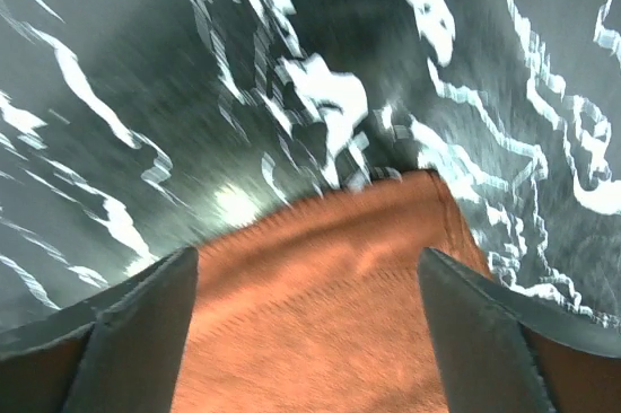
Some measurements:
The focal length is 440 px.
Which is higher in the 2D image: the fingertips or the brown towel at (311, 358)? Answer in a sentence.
In the 2D image, the fingertips appear higher than the brown towel at (311, 358).
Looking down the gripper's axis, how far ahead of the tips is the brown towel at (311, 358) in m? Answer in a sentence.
Along the tool axis, the brown towel sits beyond the tool tip by 0.011 m.
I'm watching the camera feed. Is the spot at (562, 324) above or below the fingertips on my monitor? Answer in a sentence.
In the image, the spot at (562, 324) is below the fingertips.
